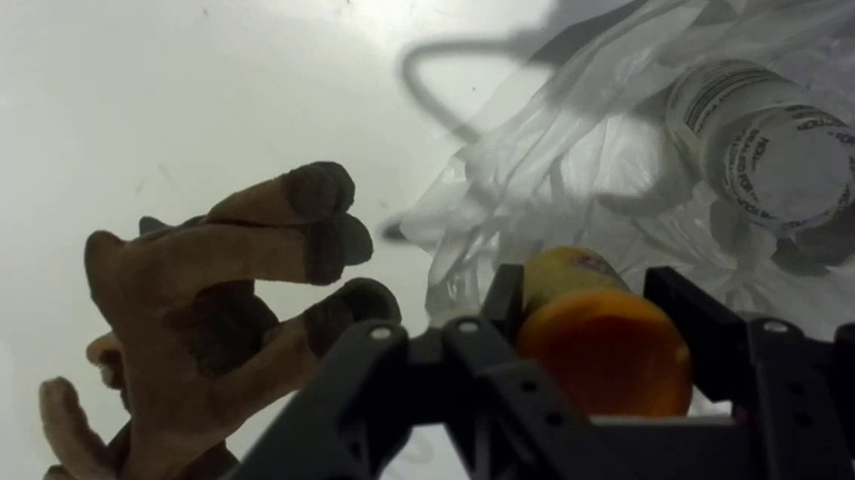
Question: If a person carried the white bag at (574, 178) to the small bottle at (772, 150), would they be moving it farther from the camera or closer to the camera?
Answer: Closer

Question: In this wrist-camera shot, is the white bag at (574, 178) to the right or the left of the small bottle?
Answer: Left

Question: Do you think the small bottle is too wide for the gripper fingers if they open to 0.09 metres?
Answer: No

